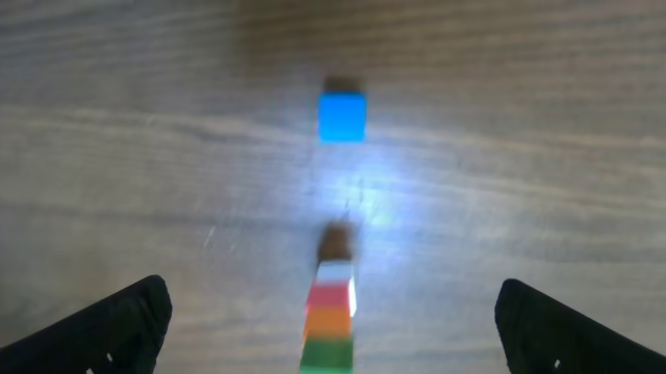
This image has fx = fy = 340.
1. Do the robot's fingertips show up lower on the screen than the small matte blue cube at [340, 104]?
Yes.
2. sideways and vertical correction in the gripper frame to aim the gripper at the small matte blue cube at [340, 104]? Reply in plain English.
The sideways and vertical offset from the gripper's axis to the small matte blue cube at [340, 104] is 0.003 meters to the right and 0.025 meters up.
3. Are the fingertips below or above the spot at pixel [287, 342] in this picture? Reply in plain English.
The fingertips appear above the spot at pixel [287, 342] in the picture.
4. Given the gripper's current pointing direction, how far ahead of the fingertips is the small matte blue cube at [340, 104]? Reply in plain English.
The approach depth from the fingertips to the small matte blue cube at [340, 104] is about 0.124 meters.
